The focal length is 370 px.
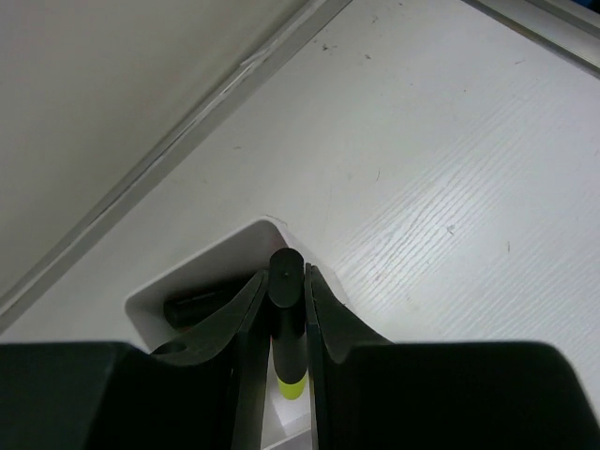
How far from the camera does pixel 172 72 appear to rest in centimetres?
35.7

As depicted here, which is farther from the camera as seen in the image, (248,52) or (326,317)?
(248,52)

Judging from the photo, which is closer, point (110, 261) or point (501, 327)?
point (501, 327)

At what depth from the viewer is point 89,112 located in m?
0.330

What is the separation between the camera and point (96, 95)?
322 mm

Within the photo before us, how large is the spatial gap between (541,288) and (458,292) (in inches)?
2.14

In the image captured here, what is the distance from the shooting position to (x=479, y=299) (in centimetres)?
26.6

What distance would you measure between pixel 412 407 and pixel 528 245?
0.926ft

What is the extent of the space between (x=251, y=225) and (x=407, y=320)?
156 millimetres

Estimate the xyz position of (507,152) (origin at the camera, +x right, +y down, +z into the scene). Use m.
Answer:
(0.161, -0.059, 0.287)

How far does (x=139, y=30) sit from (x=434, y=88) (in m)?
0.254

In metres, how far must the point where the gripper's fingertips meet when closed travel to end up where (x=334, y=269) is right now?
0.157

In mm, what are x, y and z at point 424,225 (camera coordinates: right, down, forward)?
(96, -2, 291)

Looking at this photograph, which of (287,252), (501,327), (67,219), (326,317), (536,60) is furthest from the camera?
(67,219)

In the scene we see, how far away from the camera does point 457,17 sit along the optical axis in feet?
1.081

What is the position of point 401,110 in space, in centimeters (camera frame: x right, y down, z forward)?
(8.7, -10.2, 32.2)

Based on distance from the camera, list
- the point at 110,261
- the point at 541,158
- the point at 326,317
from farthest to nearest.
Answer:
1. the point at 110,261
2. the point at 541,158
3. the point at 326,317

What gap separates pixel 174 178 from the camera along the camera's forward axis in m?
0.375

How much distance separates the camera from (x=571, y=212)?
0.263 meters

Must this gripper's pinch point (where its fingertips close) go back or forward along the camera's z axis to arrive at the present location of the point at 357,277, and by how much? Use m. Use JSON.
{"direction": "forward", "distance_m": 0.146}

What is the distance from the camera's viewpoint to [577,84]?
0.285m

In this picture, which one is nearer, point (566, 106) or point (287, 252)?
point (287, 252)

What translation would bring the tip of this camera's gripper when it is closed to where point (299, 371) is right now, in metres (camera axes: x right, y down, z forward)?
(0.004, 0.041, 0.006)

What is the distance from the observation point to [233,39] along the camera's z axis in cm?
38.0

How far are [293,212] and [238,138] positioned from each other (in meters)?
0.101

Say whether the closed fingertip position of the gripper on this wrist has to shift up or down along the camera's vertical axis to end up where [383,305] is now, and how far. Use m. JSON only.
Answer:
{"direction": "down", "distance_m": 0.040}

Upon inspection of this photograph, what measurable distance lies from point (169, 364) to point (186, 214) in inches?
13.16
